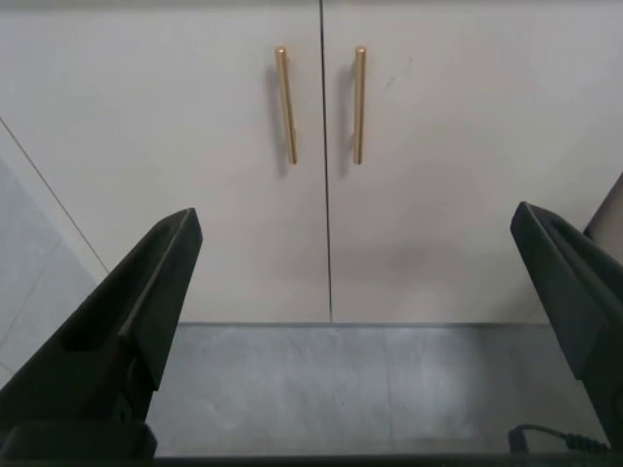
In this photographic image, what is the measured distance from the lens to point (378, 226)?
2.051ft

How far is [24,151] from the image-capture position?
0.548 m

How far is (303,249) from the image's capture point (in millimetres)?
673

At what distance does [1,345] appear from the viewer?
0.569 metres

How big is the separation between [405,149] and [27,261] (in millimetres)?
551

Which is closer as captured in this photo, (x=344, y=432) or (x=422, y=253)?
(x=422, y=253)

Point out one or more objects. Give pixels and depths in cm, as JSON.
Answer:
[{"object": "cabinet doors", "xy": [434, 169], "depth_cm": 53.6}]

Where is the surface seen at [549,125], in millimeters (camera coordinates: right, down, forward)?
(279, -127, 479)

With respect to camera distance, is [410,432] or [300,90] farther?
[410,432]

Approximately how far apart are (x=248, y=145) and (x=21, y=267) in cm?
37.5

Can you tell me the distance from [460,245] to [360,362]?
0.383 meters

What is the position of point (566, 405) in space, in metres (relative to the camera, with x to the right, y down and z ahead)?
(0.517, 0.349, 0.818)

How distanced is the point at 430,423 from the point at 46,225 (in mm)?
764

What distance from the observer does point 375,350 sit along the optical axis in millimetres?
917

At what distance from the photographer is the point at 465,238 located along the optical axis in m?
0.639

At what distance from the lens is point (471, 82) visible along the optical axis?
44.3 cm

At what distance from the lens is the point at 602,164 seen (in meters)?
0.519
